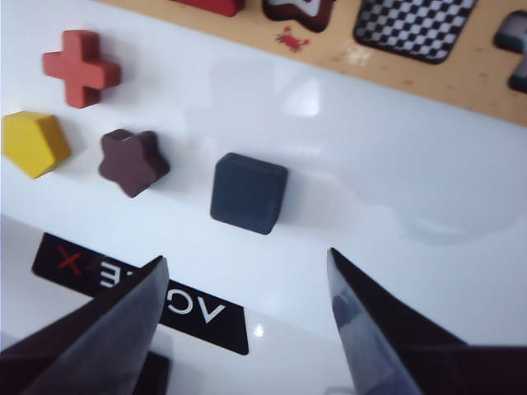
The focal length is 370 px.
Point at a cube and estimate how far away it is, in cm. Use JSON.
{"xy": [247, 192], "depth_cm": 17.3}
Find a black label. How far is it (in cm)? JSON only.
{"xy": [214, 326], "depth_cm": 29.2}
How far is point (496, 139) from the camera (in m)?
0.143
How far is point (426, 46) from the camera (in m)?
0.132
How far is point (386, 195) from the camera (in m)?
0.168
